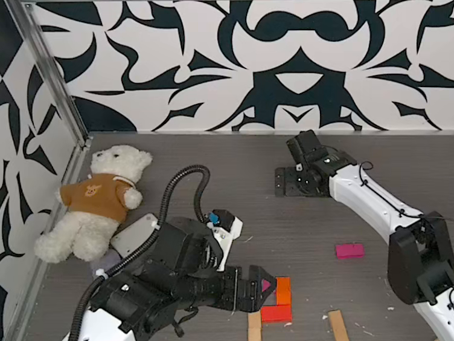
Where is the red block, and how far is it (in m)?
(280, 313), 0.913 m
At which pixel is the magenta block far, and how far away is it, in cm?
(345, 250), 100.0 cm
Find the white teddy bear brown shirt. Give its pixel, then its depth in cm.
(96, 204), 99.6 cm
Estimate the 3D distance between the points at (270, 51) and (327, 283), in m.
0.553
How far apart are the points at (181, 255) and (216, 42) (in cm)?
64.3
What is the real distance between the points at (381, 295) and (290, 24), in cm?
61.8
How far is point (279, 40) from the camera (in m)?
1.067
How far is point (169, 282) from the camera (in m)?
0.581
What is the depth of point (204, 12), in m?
1.003
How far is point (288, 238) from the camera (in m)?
1.028
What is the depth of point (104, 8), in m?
0.995
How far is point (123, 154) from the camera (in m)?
1.067
